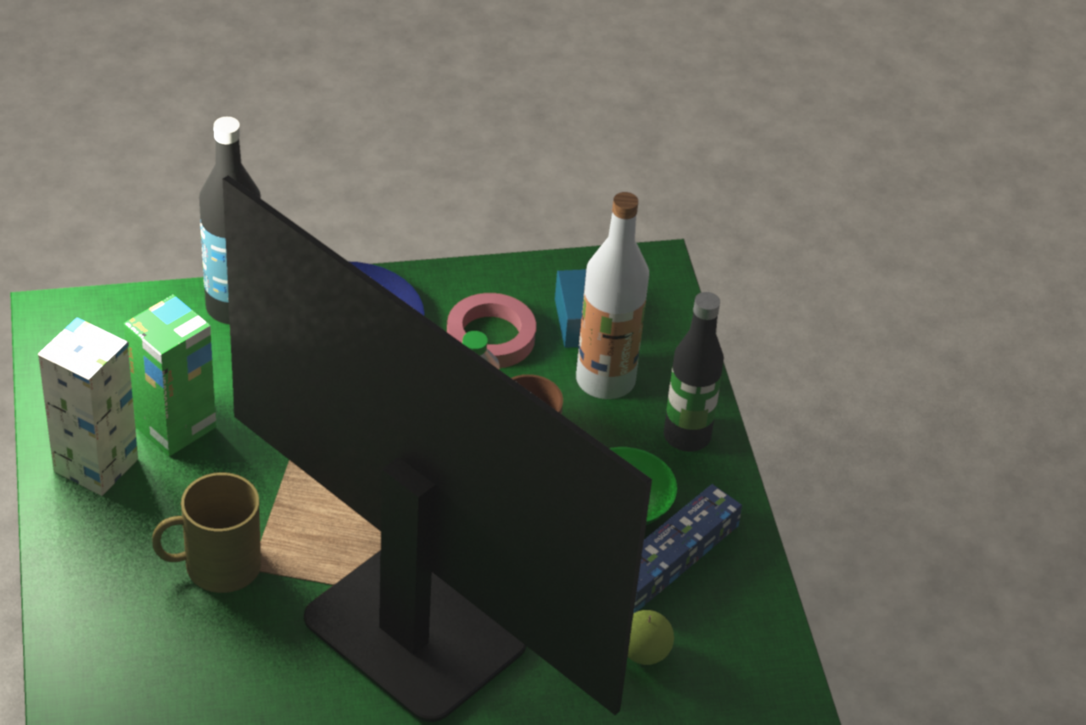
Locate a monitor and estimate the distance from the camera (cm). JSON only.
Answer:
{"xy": [431, 480], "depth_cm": 250.1}

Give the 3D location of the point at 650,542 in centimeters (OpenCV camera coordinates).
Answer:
(12.6, 21.0, 277.8)

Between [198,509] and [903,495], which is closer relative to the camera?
[198,509]

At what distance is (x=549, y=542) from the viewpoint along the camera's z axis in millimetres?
2399

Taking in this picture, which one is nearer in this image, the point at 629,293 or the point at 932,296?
the point at 629,293

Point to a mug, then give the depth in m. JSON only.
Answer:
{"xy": [217, 532], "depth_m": 2.659}

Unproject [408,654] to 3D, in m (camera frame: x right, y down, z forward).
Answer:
(-0.152, 0.330, 2.676)

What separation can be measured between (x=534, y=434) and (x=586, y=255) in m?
0.890

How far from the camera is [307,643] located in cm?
269.3

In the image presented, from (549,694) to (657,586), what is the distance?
19.3cm

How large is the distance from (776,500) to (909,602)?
0.291 metres

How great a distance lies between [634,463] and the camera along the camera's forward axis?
2.891m

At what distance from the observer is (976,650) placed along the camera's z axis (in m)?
3.800

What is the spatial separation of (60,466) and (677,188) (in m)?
1.955

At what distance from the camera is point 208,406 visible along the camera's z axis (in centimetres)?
287.9

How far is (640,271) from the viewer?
286.3 cm

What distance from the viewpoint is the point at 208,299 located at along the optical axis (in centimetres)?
303.4

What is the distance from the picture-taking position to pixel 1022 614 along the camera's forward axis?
385.8 cm

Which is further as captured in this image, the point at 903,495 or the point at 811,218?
the point at 811,218
